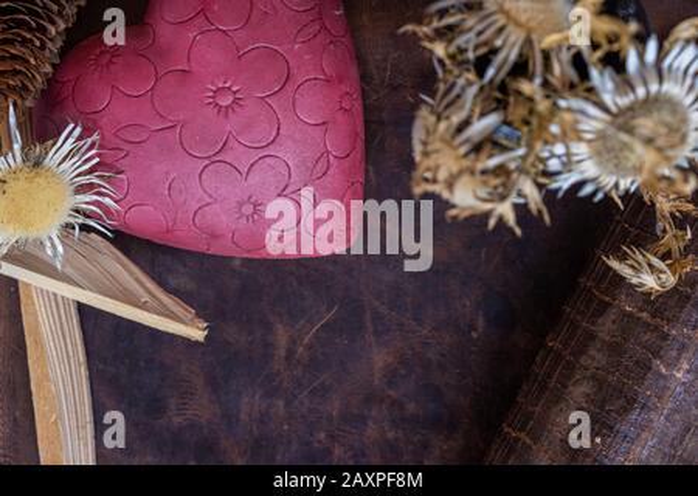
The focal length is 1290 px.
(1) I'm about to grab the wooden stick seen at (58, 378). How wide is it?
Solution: about 0.022 meters
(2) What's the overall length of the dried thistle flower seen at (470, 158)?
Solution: about 0.043 meters
